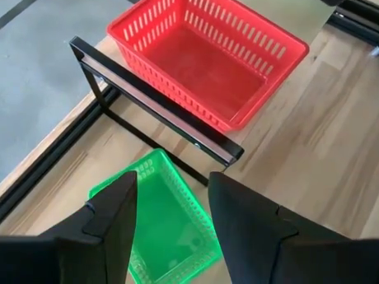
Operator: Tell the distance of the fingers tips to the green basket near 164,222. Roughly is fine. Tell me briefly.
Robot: 28 centimeters, roughly.
